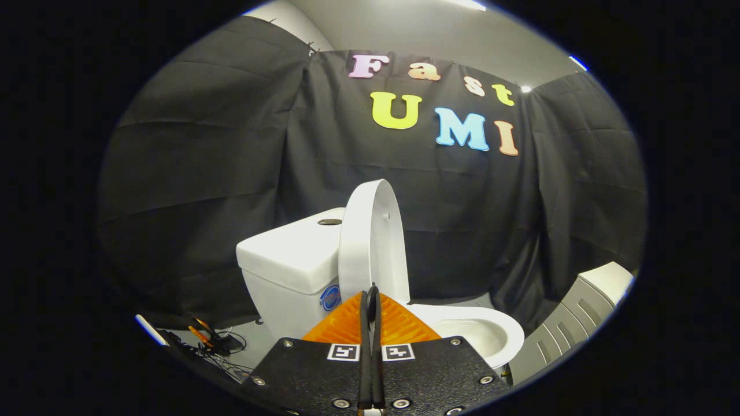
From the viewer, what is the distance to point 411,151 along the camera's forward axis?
40.84 inches

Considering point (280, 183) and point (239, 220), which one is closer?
point (239, 220)

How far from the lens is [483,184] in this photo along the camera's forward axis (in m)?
1.052

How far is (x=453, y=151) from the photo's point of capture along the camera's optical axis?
1.040 m

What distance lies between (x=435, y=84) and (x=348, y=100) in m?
0.674

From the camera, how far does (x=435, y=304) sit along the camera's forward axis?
105.5cm

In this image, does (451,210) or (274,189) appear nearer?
(274,189)

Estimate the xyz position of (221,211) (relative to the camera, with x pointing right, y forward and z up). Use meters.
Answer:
(-0.674, 0.624, 0.021)

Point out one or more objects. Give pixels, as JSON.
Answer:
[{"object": "flush button", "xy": [329, 222]}, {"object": "grey ribbed cabinet", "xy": [577, 315]}, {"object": "tank", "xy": [289, 253]}]

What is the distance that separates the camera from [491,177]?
1.048 metres

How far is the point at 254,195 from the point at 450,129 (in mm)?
1224

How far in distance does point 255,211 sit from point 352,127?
2.493ft

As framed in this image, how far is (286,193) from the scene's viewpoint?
987 millimetres

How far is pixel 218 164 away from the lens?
57.7 cm

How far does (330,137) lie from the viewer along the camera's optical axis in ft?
3.265

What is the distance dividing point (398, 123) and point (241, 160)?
0.909 metres

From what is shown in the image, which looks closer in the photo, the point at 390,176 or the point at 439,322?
the point at 439,322

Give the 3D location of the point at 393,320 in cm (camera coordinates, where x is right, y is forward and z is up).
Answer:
(1.1, 10.0, -7.4)
